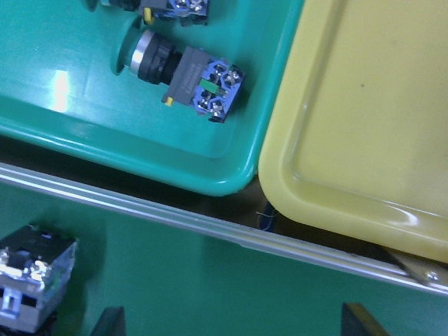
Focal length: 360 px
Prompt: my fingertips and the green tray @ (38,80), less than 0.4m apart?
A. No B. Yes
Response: B. Yes

